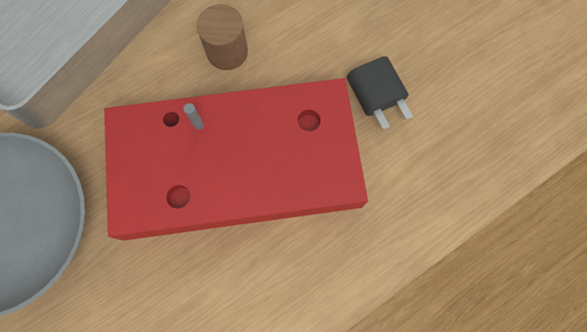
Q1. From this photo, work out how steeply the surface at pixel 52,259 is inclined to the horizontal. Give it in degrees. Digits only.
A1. 29

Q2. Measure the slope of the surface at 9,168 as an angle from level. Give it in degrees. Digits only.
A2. 32

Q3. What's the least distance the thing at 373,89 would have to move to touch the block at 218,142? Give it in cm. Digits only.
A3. 0.8

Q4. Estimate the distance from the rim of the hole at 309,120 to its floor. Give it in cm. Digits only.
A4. 1.2

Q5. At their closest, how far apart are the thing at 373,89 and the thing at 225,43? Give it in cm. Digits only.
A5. 9.2

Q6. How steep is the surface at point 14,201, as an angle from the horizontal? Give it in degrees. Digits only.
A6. 0

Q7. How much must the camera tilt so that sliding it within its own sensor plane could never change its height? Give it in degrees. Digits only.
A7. 15

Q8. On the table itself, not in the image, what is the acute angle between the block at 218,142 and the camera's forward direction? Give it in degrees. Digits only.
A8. 81

